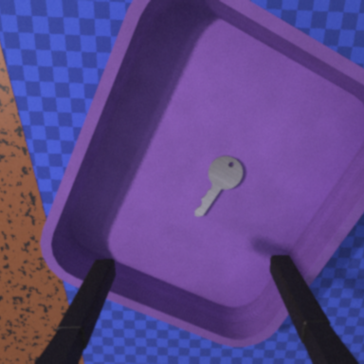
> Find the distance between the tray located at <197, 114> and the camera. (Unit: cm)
20.2
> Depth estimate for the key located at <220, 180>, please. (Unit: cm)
21.2
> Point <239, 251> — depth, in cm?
23.3
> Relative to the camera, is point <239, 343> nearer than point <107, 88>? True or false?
False
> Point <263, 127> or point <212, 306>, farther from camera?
point <212, 306>
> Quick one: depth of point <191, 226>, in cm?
22.8
